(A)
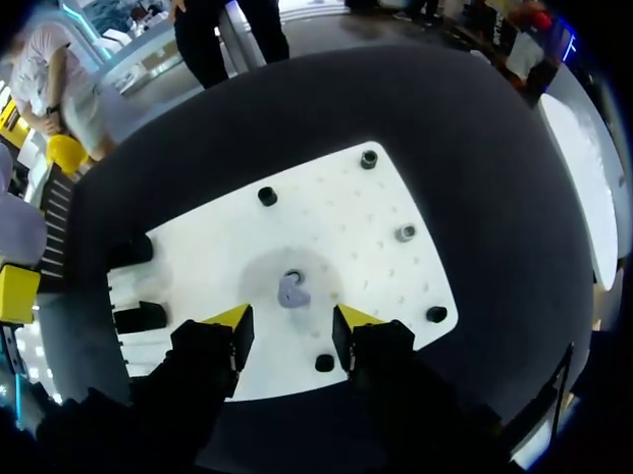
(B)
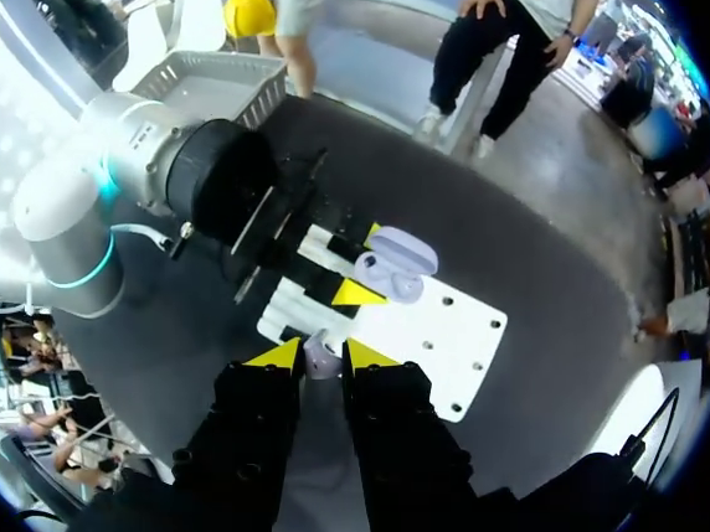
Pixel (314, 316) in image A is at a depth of thirteen centimetres.
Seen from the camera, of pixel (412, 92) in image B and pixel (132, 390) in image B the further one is pixel (412, 92) in image B.
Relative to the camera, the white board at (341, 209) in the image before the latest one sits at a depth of fifteen centimetres.
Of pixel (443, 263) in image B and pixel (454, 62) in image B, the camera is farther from pixel (454, 62) in image B.
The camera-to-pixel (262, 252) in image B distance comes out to eighteen centimetres.
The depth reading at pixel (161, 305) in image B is thirty centimetres.
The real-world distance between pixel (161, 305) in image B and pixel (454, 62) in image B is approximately ninety-four centimetres.
